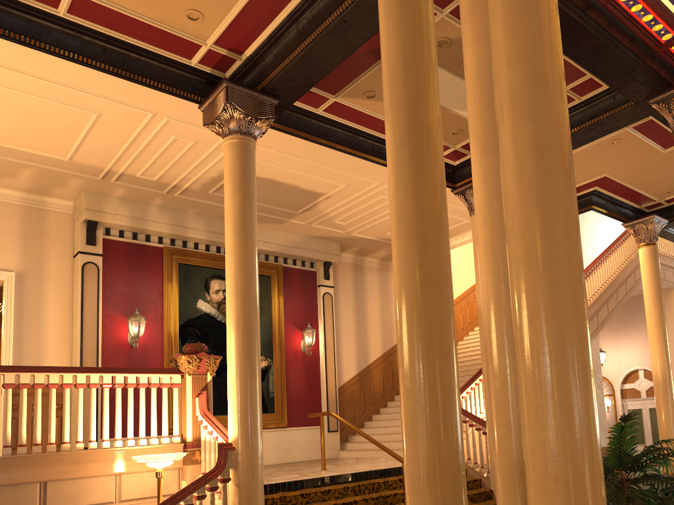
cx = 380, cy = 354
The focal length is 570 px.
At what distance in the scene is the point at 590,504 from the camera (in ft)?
8.16

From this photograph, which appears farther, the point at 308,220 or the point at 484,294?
the point at 308,220

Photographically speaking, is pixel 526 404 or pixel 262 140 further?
pixel 262 140

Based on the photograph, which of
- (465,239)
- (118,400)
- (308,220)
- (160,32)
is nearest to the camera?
(160,32)

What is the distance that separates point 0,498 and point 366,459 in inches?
249

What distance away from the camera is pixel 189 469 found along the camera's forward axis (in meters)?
6.63

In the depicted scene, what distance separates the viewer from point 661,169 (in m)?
9.81

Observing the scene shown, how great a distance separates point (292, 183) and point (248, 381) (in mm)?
4933

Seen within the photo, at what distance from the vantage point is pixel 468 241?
1292 cm

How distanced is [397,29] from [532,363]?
226 cm

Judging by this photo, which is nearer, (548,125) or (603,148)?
(548,125)

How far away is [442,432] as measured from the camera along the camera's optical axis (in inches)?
124

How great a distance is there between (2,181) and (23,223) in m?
0.71

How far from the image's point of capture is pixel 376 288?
47.0 ft

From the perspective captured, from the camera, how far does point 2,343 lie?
895cm

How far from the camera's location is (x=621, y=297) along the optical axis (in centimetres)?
1475

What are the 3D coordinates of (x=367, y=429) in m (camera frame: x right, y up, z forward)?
(-0.30, -1.70, 13.00)

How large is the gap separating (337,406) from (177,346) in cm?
374

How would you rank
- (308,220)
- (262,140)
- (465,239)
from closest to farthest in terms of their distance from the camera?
1. (262,140)
2. (308,220)
3. (465,239)

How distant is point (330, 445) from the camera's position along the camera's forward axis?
40.6ft

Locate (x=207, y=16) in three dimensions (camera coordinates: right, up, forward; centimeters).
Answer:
(-175, 328, 556)

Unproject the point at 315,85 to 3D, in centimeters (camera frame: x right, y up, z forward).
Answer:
(-83, 319, 679)

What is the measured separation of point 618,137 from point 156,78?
253 inches
